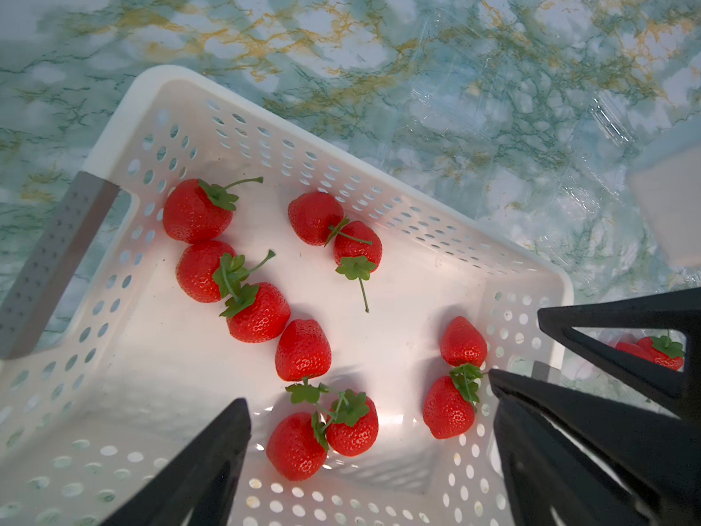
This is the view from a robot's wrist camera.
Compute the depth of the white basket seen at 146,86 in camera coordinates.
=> Roughly 6.0 inches.
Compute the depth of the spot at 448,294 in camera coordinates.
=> Roughly 11.0 inches.
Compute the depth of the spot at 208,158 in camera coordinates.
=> Roughly 9.0 inches.
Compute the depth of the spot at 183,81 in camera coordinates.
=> Roughly 6.1 inches.
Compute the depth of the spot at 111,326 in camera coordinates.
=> Roughly 8.1 inches.
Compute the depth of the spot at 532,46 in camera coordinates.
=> Roughly 12.5 inches.
